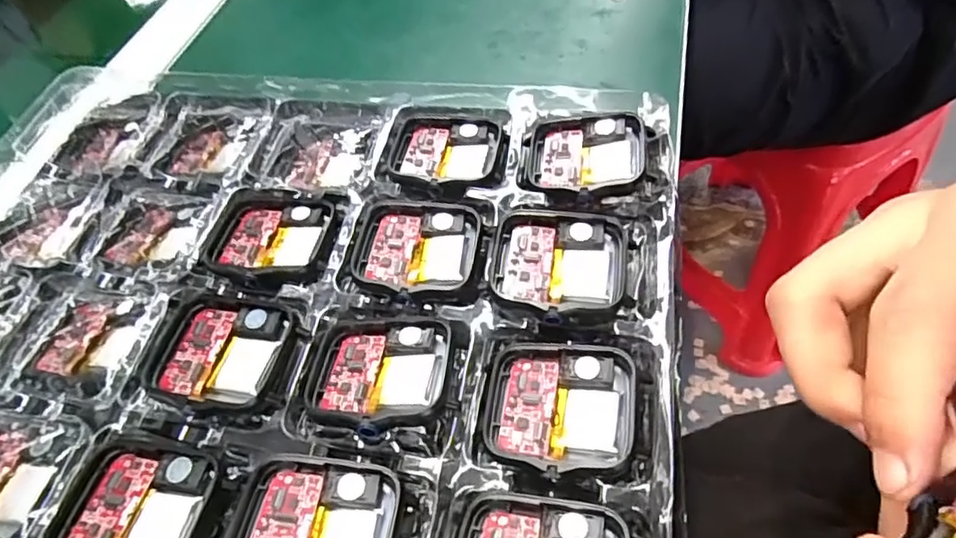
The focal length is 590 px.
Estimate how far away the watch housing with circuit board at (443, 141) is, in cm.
23.8
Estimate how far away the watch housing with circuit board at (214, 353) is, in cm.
19.1
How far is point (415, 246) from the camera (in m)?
0.205
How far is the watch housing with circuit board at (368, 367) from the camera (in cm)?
18.5
